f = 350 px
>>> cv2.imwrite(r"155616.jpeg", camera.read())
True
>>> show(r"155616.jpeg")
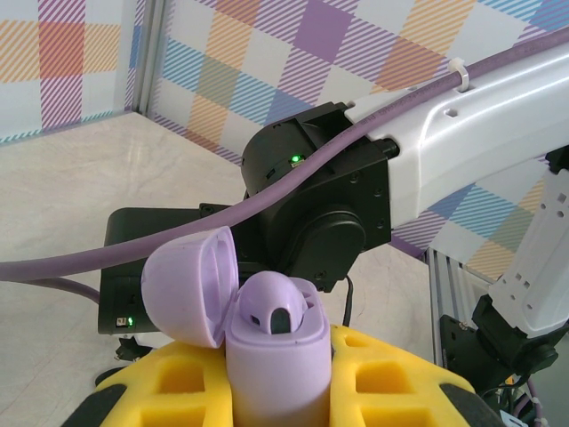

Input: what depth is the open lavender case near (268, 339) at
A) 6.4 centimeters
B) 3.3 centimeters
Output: A
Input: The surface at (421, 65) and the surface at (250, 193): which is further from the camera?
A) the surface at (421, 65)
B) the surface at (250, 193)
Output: A
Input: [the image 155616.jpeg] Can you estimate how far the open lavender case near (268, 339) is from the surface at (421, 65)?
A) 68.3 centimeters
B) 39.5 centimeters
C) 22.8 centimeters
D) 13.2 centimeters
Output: A
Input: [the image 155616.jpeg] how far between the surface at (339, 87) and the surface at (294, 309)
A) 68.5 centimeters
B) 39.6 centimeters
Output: A
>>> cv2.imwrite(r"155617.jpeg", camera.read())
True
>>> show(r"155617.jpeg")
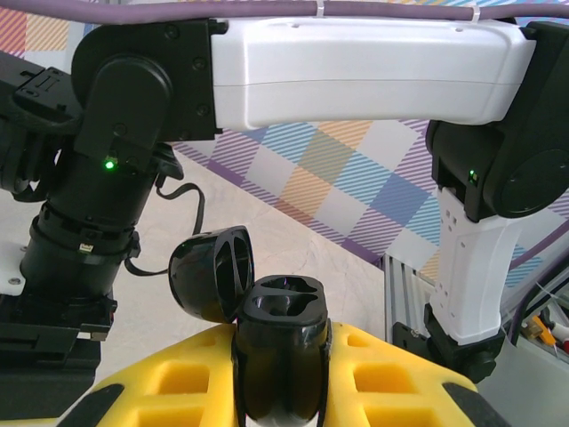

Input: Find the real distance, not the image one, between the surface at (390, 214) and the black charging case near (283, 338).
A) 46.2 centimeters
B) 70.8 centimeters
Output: B
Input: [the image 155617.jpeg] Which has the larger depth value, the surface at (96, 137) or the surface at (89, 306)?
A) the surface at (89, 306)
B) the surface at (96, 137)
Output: A
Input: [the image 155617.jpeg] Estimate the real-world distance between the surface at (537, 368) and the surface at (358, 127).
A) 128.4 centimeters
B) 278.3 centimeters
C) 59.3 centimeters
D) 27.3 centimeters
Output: C
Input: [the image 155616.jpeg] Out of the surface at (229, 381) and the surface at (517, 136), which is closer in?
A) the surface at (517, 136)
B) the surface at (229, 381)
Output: B
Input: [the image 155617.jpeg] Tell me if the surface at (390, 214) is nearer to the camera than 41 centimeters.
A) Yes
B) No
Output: B
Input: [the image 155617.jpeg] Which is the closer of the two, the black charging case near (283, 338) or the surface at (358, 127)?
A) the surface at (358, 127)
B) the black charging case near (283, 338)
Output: B
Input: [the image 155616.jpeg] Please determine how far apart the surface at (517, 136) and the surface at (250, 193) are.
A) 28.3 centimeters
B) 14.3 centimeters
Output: B
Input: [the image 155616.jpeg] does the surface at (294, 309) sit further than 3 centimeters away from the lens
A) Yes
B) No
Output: A
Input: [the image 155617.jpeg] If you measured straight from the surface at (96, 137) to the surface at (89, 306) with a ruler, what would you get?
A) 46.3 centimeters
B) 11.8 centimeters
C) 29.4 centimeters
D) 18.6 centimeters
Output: B
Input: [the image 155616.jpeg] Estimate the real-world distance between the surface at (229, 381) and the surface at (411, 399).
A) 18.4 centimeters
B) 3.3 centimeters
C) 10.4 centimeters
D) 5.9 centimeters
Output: B
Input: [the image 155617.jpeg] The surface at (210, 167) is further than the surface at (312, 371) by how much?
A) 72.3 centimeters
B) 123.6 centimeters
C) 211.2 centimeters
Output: A
